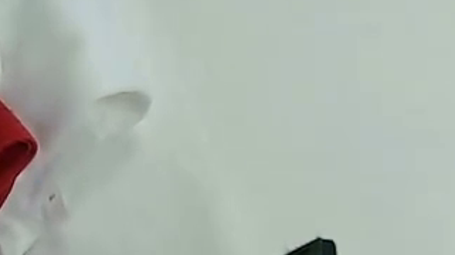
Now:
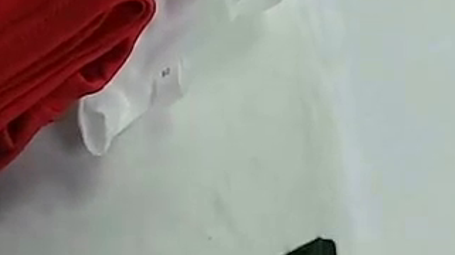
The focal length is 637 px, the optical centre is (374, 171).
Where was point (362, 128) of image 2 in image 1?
[241, 208]
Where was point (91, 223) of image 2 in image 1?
out of view
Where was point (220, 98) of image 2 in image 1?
[108, 208]
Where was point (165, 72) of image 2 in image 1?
[51, 197]
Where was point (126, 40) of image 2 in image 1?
[6, 178]
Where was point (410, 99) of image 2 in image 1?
[280, 175]
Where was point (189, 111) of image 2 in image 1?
[80, 225]
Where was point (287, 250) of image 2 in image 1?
out of view
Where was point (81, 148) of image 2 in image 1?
out of view
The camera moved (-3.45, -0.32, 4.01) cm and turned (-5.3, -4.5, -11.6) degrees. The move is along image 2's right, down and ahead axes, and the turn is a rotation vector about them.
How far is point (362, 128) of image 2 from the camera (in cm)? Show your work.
Same point in image 1: (241, 208)
Lens distortion: small
Corrected for the turn = (241, 208) rotated by (5.3, 4.5, 11.6) degrees = (293, 127)
Parallax in x = 293 - 362 = -69 px
Pixels from centre = 293 - 374 = -81 px
Depth = (focal length * move right - pixels from centre * move ahead) / parallax = (637 * (-3.45) - (-81) * 4.01) / (-69) = (-2197.65 - (-324.81)) / (-69) = -1872.84 / (-69) = 27.1 cm
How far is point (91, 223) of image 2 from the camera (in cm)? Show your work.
Same point in image 1: out of view, so can't triangulate
Depth by eye: about 25.3 cm
